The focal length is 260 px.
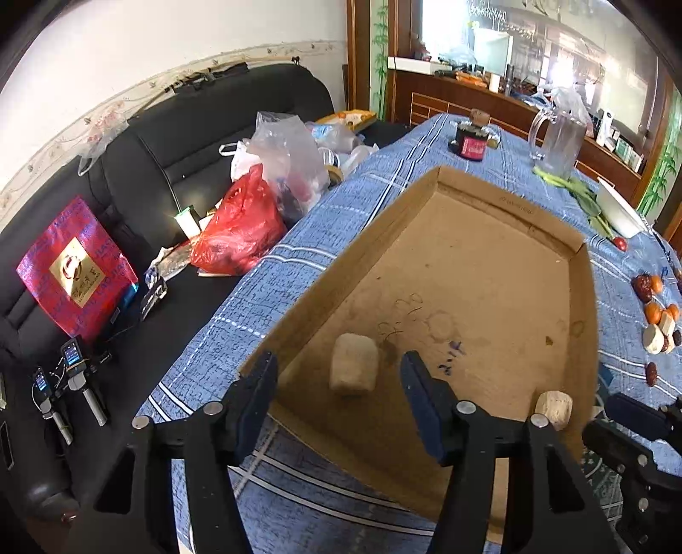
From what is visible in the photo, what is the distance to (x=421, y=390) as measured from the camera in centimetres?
8.7

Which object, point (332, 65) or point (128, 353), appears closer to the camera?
point (128, 353)

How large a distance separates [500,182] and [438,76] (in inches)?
33.95

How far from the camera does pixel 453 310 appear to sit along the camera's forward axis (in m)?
0.186

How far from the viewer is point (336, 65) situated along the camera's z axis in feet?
3.679

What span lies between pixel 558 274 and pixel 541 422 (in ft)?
0.777

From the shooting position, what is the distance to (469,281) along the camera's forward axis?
0.204 meters

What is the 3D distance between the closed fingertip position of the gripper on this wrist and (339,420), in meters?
0.046

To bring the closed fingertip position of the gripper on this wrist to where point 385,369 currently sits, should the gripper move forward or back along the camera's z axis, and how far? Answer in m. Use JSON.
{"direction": "forward", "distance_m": 0.030}

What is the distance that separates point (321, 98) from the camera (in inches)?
40.02

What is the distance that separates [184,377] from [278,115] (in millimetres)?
804

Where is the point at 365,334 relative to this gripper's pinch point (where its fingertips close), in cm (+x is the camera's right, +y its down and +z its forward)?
(1.8, -0.2, 4.6)

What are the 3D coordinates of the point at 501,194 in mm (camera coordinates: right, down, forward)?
(183, -104, 244)

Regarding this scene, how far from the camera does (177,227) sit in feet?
2.416

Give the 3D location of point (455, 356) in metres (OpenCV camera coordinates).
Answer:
(0.080, 0.048, 0.163)

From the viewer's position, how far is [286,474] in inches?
4.53

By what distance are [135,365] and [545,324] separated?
76.3cm

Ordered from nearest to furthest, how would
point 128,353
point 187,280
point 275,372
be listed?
1. point 275,372
2. point 128,353
3. point 187,280

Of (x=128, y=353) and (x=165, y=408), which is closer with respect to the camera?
(x=165, y=408)

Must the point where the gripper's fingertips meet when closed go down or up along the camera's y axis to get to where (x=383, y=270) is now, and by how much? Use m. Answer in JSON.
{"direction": "up", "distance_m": 0.048}

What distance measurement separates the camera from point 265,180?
2.206 ft

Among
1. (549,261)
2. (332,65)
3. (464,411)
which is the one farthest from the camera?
(332,65)

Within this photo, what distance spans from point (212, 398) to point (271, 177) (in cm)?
65.0

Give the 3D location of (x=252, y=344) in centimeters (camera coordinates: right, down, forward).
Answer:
(-5.8, 3.8, 16.5)

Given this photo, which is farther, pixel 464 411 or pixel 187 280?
pixel 187 280

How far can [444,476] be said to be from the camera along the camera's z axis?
0.115m

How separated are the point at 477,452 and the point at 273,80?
122.4 centimetres
